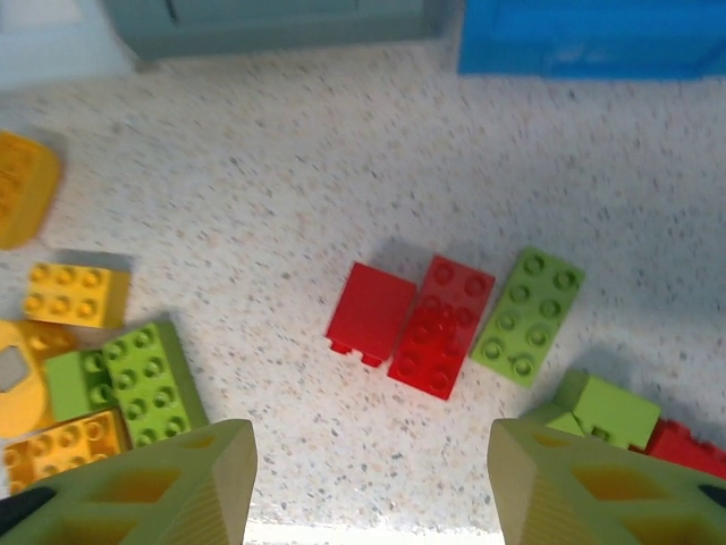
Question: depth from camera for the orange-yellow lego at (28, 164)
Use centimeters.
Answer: 25 cm

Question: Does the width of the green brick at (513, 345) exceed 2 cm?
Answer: Yes

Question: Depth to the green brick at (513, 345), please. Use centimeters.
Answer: 21 cm

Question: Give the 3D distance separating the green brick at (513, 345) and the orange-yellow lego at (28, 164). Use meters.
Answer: 0.28 m

